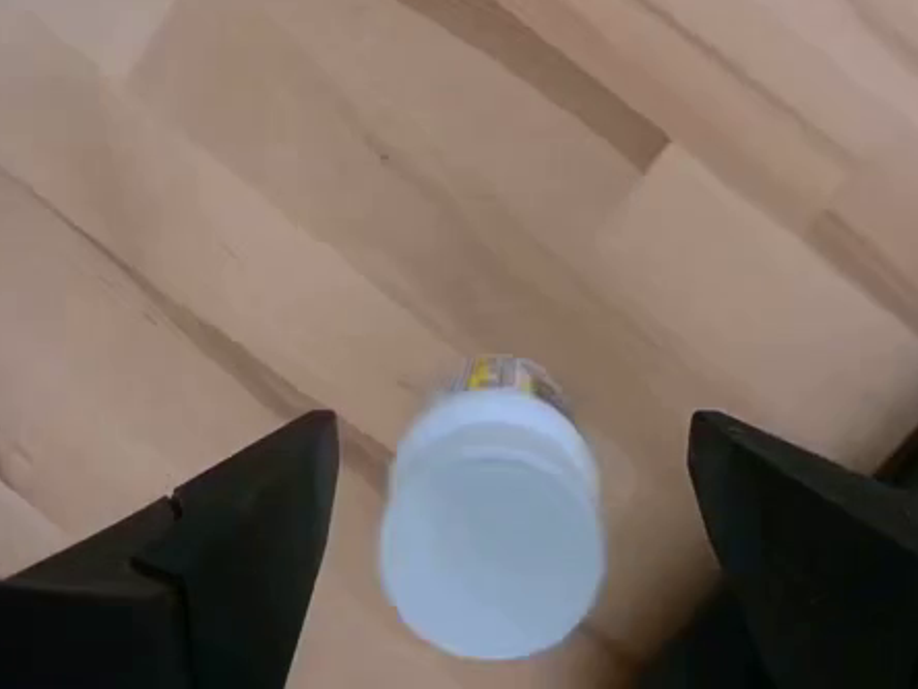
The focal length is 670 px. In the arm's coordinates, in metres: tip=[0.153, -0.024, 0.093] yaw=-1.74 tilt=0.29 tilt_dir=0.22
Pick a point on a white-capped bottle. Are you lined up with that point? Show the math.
White-capped bottle: pixel (488, 530)
Where the gripper would land: (528, 375)
Offset right in the picture ≈ -0.007 m
Offset up in the picture ≈ -0.025 m
Picture right, in the arm's axes = (cos(yaw), sin(yaw)) = (cos(-1.74), sin(-1.74)) = (-0.168, -0.986)
Picture up, in the arm's axes = (-sin(yaw), cos(yaw)) = (0.986, -0.168)
Move = offset right × picture right + offset up × picture up = -0.007 × (-0.168, -0.986) + (-0.025) × (0.986, -0.168) = (-0.023, 0.011) m
Goal = tip + move = (0.153, -0.024) + (-0.023, 0.011) = (0.130, -0.013) m
Distance to move = √((-0.023)² + 0.011²) = 0.025 m
Lined up (within 0.02 m)? 0.025 ≥ 0.02, so no
